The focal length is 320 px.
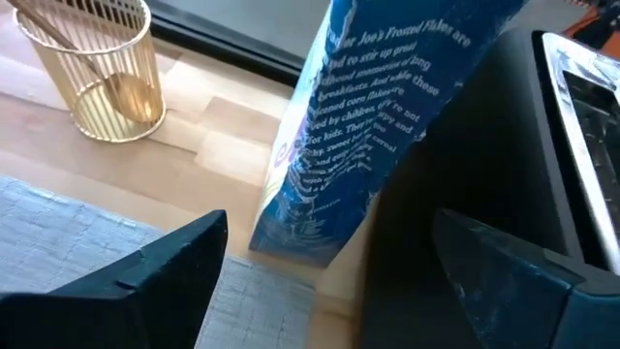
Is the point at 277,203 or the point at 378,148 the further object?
the point at 277,203

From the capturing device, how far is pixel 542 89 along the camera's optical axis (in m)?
0.171

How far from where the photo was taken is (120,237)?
0.243 meters

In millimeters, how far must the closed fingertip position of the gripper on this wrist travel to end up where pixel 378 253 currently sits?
174

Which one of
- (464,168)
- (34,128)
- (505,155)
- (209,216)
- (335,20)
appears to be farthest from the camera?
(34,128)

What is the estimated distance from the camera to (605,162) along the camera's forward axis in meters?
0.153

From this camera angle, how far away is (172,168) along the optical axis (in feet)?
0.934

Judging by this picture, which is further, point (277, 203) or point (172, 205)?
point (172, 205)

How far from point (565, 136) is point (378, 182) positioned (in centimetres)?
9.4

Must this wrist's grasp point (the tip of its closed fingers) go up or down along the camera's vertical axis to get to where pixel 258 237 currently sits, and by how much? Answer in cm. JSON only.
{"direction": "down", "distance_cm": 2.6}

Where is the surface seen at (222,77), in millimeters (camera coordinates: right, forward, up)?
(-97, 356, 110)

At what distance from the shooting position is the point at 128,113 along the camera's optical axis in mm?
266

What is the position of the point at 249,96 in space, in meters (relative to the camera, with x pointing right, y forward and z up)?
(-0.066, 0.351, 0.087)

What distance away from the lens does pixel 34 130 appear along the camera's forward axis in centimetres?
26.9

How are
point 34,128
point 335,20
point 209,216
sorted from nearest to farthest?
point 335,20 → point 209,216 → point 34,128

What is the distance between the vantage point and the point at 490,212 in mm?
154

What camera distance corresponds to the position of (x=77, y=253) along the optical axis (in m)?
0.230

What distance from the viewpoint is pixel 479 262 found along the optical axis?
84 millimetres

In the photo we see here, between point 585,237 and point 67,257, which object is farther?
point 67,257

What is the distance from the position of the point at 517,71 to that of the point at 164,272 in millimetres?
206

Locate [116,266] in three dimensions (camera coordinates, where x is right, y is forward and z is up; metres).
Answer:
(-0.041, 0.067, -0.020)

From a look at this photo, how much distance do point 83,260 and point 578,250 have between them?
291 millimetres

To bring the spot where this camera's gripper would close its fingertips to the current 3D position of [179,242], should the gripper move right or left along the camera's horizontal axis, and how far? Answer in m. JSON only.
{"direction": "left", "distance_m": 0.043}

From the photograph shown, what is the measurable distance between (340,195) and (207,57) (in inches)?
11.24

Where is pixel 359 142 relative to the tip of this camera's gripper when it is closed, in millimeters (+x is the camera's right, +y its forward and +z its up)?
(10, 19, 32)

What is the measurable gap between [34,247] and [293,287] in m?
0.192

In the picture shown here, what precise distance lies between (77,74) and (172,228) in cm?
13.1
